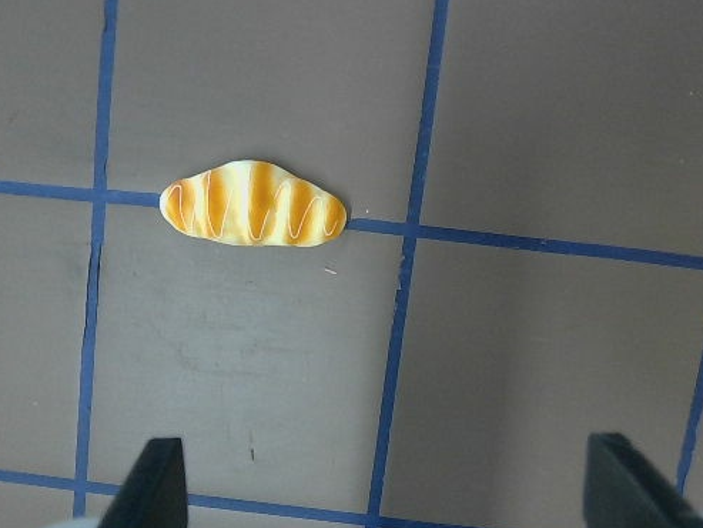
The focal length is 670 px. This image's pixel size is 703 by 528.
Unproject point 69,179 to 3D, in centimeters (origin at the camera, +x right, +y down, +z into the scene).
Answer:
(-21.2, -6.4, 49.9)

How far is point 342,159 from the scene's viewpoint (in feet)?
1.62

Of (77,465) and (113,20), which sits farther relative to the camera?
(77,465)

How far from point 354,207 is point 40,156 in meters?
0.24

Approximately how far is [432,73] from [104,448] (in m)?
0.38

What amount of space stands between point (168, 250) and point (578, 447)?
351mm

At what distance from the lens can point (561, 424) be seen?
0.52 metres

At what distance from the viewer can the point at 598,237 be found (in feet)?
1.64

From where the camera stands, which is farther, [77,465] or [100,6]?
[77,465]

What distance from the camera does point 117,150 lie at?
0.50 m

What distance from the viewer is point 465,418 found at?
518 mm

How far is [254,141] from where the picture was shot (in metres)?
0.49

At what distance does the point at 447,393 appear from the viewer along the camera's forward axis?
0.52 m

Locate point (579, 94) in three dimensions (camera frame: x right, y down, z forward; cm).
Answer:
(16.4, -12.1, 48.9)

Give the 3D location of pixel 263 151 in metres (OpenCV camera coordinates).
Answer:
(-0.065, -0.083, 0.495)

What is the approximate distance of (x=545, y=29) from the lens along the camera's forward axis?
0.48 metres

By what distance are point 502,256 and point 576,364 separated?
0.10 meters

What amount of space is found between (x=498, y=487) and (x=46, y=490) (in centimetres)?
36.4

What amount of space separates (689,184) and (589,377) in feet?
0.52

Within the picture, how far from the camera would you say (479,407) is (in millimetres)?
516
